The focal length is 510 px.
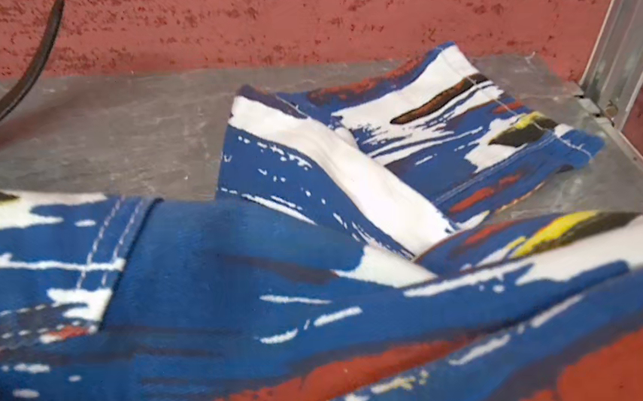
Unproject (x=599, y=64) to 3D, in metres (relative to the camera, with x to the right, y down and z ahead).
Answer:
(0.240, -0.106, 0.463)

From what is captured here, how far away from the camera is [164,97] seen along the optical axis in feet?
1.346

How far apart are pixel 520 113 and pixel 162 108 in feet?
0.849

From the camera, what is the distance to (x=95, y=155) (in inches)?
13.80

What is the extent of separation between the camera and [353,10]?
0.433 metres

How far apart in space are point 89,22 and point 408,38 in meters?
0.257

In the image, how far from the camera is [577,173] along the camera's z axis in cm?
33.9

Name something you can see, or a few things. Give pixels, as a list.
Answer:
- trousers (225, 345)

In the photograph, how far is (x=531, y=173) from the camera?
32.2cm

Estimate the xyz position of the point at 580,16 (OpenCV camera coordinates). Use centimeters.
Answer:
(21.7, -14.1, 45.5)

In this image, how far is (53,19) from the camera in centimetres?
39.8

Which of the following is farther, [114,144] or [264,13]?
[264,13]

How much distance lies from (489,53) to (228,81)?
0.227 metres

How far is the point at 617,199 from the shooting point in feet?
1.050

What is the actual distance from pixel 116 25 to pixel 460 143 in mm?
281

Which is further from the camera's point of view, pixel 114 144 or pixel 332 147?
pixel 114 144

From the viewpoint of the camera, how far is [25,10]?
406mm

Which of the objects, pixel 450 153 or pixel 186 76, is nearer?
pixel 450 153
